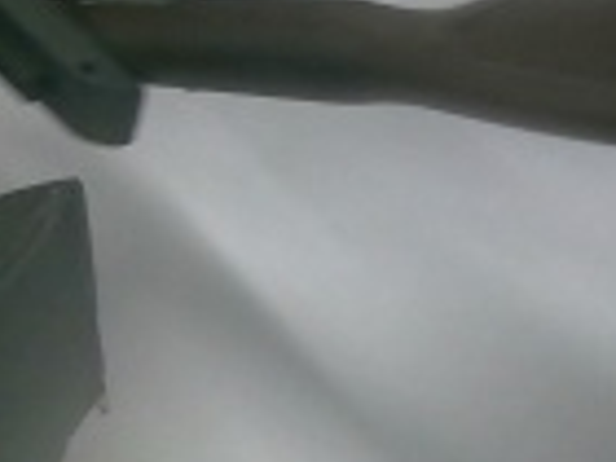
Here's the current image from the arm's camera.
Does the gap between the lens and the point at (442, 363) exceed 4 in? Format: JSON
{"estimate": true}
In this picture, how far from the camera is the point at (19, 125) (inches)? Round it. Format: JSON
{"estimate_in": 13}
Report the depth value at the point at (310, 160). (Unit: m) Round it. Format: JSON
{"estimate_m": 0.29}
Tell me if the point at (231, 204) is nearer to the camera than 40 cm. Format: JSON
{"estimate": true}
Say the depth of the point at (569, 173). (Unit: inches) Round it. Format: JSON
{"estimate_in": 10}
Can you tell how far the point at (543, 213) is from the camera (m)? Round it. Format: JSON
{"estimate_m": 0.25}
